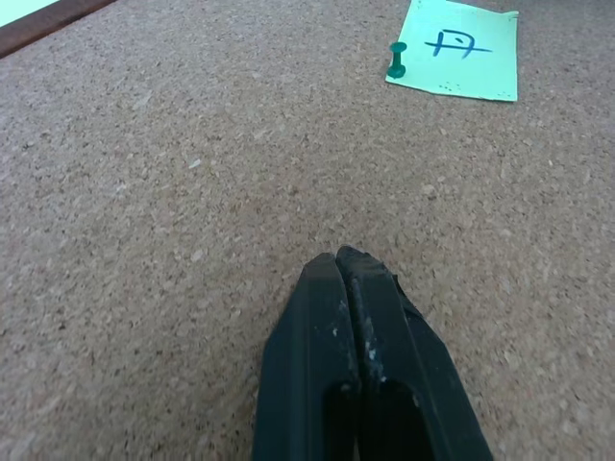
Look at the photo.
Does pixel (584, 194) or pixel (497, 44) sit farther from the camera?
Pixel (497, 44)
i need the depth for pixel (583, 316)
10.0 cm
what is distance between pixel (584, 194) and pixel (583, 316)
4.6 cm
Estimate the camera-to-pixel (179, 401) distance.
8.7 cm
